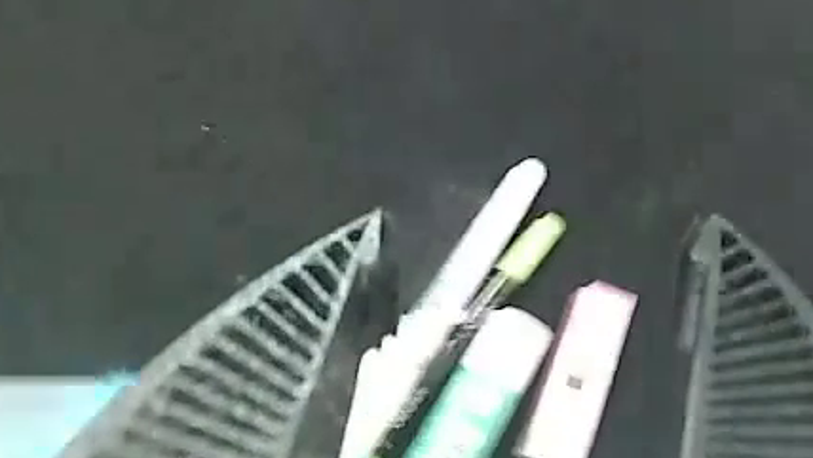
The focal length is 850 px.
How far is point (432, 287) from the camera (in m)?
0.300
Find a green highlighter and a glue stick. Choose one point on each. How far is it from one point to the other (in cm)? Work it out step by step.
Green highlighter: at (529, 248), depth ≈ 30.3 cm
Glue stick: at (464, 430), depth ≈ 27.7 cm
Offset across the image ≈ 5.9 cm
Depth offset = 30.3 - 27.7 = 2.6 cm
Total distance = √(offset across the image² + depth offset²) = √(5.9² + 2.6²) = 6.4 cm
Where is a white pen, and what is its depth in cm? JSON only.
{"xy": [483, 236], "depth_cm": 30.3}
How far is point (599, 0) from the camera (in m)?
0.346
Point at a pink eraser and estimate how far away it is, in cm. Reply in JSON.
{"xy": [580, 375], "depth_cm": 29.3}
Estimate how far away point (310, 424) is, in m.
0.095
